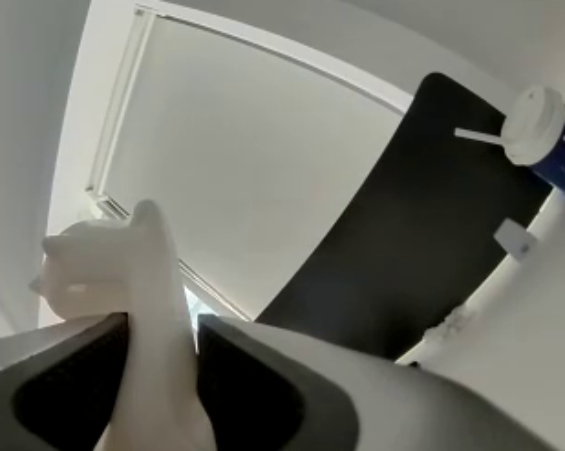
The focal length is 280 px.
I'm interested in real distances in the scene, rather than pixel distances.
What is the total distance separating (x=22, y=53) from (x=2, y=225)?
938mm

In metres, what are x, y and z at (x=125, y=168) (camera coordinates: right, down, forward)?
(-0.530, -0.189, 0.829)

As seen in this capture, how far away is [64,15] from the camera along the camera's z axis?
0.494m

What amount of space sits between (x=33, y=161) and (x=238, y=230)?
809 millimetres

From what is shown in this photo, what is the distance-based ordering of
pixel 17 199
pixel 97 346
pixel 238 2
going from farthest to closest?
pixel 17 199 > pixel 238 2 > pixel 97 346

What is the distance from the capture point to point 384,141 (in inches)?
24.54

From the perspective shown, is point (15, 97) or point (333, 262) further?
point (15, 97)

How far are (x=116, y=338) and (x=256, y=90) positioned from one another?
0.675m

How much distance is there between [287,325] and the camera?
52.5 cm

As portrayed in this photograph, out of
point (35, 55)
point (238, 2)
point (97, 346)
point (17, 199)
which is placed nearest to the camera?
point (97, 346)

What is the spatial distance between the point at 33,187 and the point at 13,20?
2.403ft

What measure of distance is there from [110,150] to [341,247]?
0.818 metres

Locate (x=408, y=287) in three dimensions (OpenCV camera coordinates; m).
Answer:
(0.192, 0.094, 0.443)

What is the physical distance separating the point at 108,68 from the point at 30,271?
1042 millimetres

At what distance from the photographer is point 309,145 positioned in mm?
665

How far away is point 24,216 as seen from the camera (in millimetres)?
828

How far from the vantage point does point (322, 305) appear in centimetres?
49.2

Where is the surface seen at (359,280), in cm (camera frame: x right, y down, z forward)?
(11.9, 8.4, 45.8)

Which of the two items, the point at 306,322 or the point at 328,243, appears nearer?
the point at 328,243

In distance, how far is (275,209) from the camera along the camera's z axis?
741 mm

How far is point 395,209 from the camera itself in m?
0.407

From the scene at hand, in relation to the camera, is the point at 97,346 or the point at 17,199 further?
the point at 17,199

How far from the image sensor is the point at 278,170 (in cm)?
70.3
